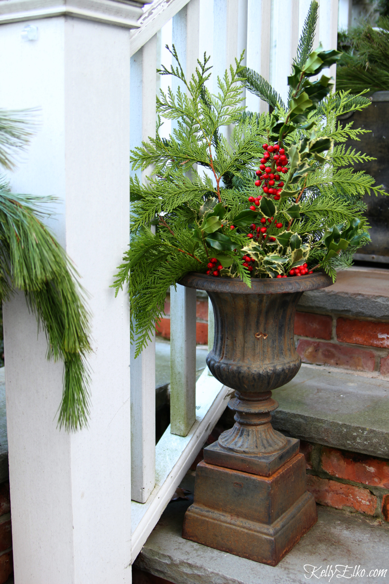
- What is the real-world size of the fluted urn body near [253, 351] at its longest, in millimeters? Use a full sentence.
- The length of the fluted urn body near [253, 351] is about 342 mm.
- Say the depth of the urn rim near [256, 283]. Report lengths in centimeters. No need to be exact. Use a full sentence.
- The camera sees the urn rim near [256, 283] at a depth of 137 cm.
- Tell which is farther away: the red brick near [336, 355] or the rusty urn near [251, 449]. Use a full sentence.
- Of the red brick near [336, 355] and the rusty urn near [251, 449], the one with the larger depth is the red brick.
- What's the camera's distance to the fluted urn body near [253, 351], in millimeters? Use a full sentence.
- From the lens, the fluted urn body near [253, 351] is about 1470 mm away.
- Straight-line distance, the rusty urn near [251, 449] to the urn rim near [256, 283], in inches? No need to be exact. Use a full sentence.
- Between the rusty urn near [251, 449] and the urn rim near [256, 283], the distance is 13 in.
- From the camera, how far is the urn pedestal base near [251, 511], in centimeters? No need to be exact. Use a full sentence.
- In this image, the depth of the urn pedestal base near [251, 511] is roughly 148 cm.
